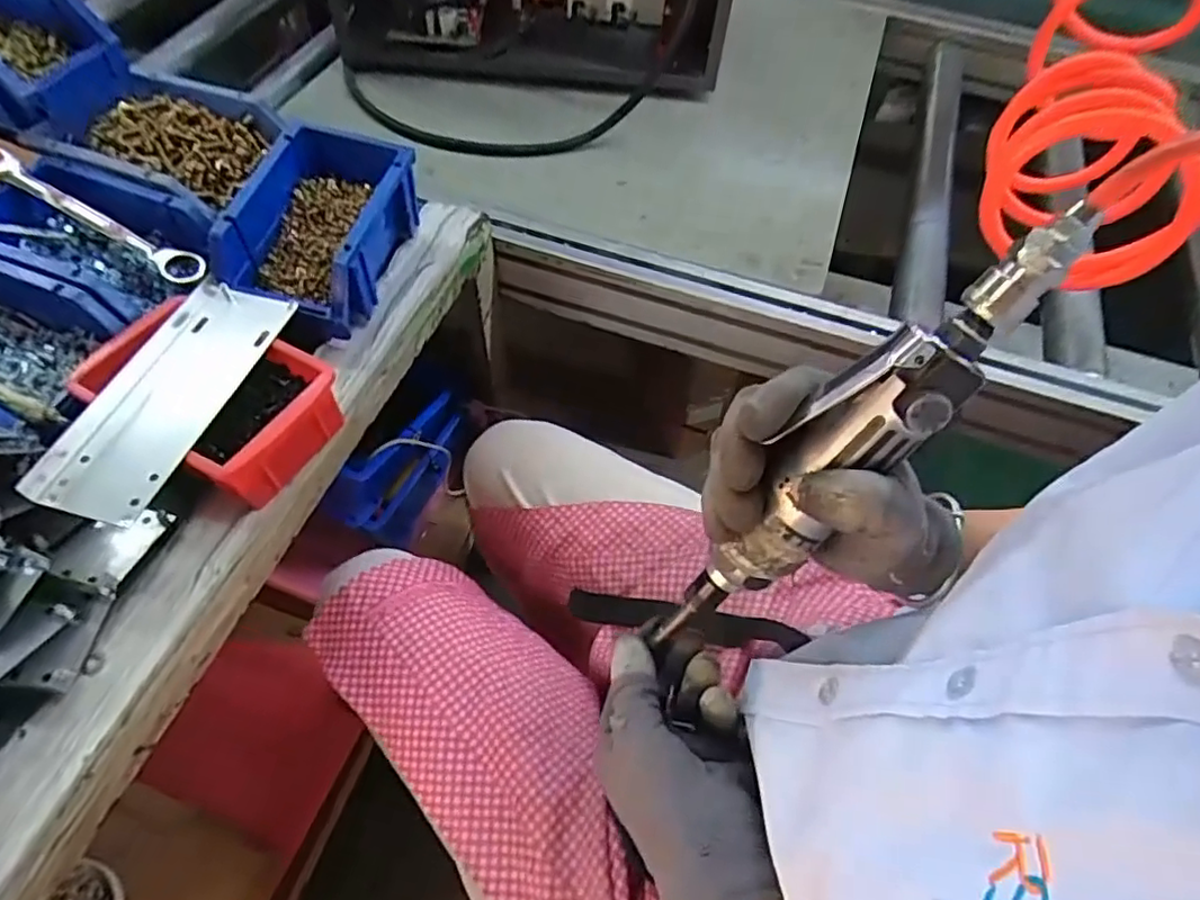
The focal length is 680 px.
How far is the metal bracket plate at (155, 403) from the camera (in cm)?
42.5
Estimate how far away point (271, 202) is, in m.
0.496
